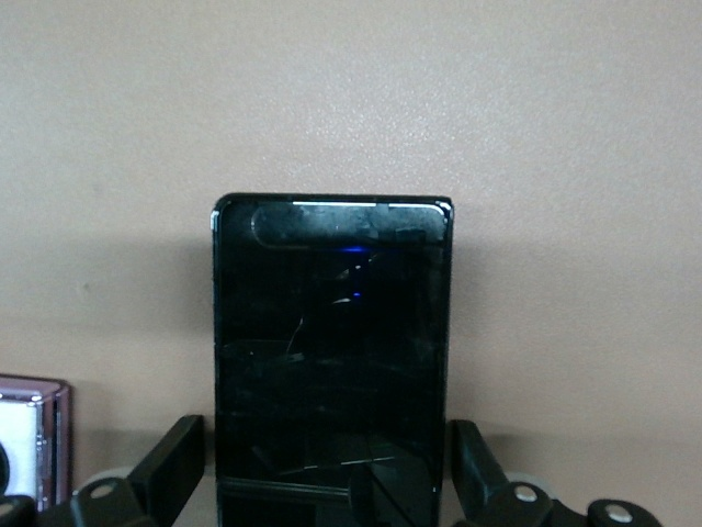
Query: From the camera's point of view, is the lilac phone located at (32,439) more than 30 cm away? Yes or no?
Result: No
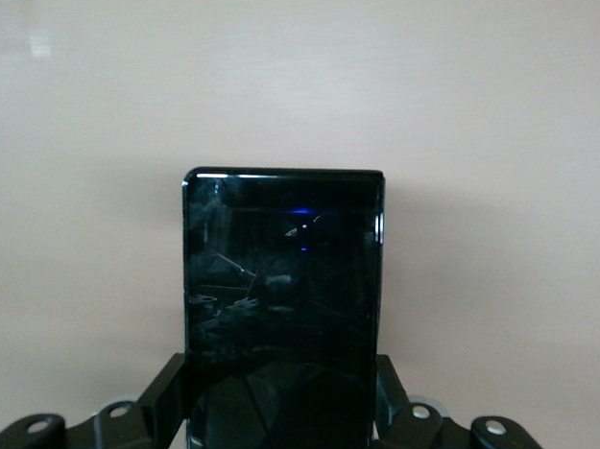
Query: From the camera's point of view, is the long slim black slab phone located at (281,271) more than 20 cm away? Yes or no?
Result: No
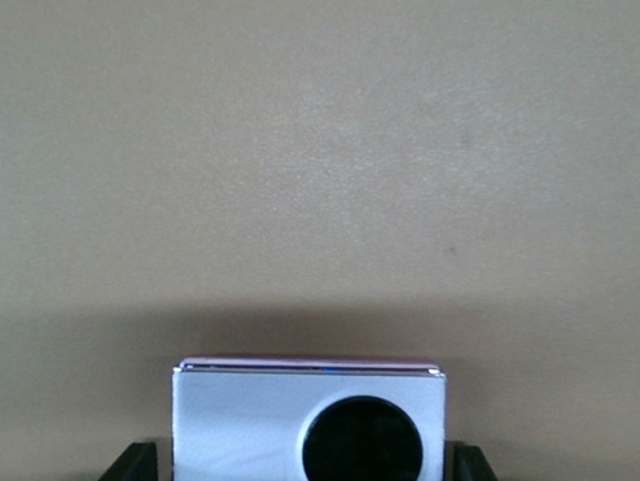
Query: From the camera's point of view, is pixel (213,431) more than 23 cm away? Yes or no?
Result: No
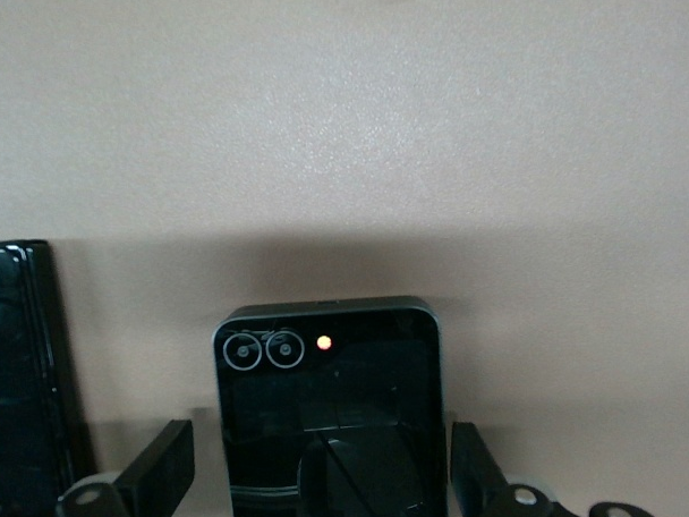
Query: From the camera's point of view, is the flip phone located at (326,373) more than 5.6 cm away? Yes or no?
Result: Yes
